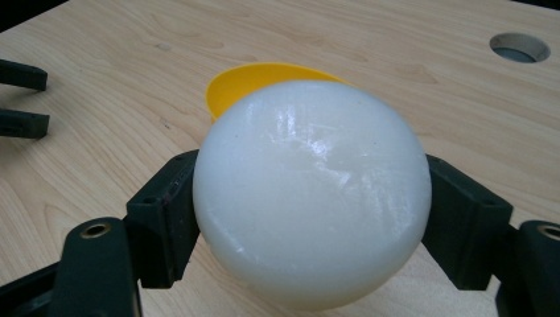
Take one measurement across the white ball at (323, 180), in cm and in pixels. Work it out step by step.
Physical size ≈ 6.2 cm
Edge pixels: (225, 266), (398, 115)
Size in pixels = √((398 − 225)² + (266 − 115)²) = 230 px
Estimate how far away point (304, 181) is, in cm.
7.1
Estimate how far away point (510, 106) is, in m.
0.23
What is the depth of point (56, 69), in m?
0.33
